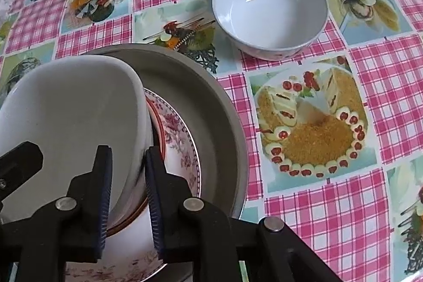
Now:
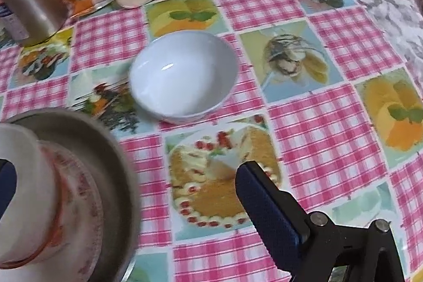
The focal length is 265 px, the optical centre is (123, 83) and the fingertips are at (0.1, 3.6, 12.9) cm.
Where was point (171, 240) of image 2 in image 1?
[262, 192]
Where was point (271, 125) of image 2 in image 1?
[354, 68]
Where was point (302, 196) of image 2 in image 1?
[386, 145]
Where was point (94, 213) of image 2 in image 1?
[189, 162]
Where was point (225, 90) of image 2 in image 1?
[314, 25]
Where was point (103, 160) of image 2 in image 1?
[193, 101]
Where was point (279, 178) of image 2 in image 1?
[365, 124]
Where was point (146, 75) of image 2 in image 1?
[229, 8]
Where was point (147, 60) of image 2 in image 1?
out of view
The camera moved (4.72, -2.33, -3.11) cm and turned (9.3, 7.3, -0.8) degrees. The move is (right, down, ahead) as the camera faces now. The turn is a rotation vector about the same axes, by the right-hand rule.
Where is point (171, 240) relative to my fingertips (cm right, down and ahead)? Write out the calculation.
In image 1: (262, 192)
Lens distortion: too large to triangulate
Estimated depth: about 21.4 cm
Right of the camera: about 4.4 cm
Down from the camera: about 14.6 cm
Offset = (right, down, depth) - fingertips = (4.4, 14.6, 21.4) - (0.1, 3.6, 12.9) = (4.3, 11.0, 8.5) cm
Between the fingers? no
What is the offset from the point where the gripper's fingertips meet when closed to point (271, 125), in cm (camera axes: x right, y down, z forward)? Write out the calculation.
In image 1: (354, 68)
Lens distortion: too large to triangulate
Estimated depth: about 24.7 cm
Right of the camera: about 15.6 cm
Down from the camera: about 4.4 cm
Offset = (right, down, depth) - fingertips = (15.6, 4.4, 24.7) - (0.1, 3.6, 12.9) = (15.5, 0.8, 11.8) cm
Between the fingers? no
